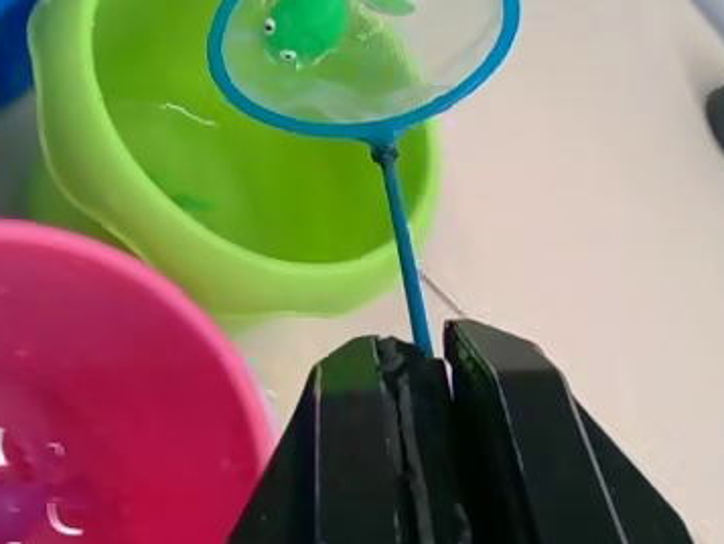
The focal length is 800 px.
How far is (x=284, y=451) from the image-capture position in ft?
0.226

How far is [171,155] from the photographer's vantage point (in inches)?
10.86

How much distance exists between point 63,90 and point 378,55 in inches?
2.90

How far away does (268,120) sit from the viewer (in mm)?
178

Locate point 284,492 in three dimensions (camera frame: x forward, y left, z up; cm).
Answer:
(6.5, 0.6, -1.8)

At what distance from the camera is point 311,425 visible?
0.069 meters

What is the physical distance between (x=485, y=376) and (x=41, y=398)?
16.7 cm

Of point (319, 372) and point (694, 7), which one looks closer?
point (319, 372)

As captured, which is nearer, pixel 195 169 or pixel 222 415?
pixel 222 415

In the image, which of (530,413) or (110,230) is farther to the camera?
(110,230)

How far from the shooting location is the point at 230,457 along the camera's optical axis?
0.608ft

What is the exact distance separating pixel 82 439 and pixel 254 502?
0.163m

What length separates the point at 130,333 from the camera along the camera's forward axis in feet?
0.621

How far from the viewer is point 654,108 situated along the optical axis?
507 millimetres

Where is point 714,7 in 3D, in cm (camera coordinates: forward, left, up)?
(62.1, -27.1, 20.3)

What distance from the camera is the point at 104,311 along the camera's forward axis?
186 millimetres
